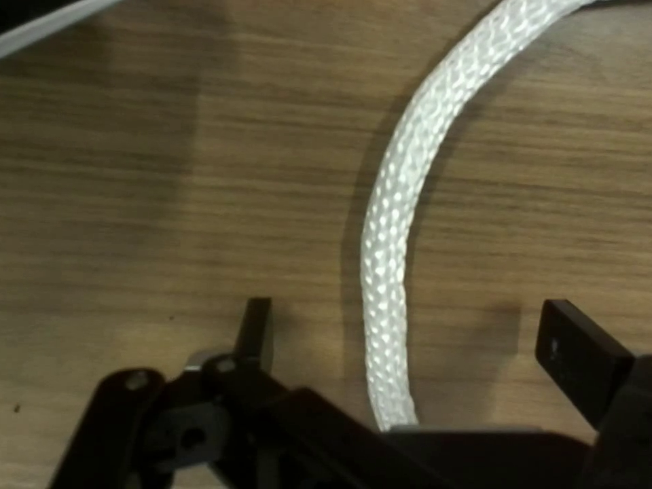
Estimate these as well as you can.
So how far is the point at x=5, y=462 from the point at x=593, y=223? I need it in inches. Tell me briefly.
8.7 in
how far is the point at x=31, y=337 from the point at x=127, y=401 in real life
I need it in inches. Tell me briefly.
Close to 3.4 in.
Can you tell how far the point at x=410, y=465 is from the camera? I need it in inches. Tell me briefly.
Somewhere near 3.0 in.
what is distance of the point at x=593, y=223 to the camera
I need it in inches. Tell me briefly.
Somewhere near 6.6 in.
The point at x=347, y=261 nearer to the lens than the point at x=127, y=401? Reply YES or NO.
NO
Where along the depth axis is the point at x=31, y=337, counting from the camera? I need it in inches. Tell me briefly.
Close to 6.4 in.
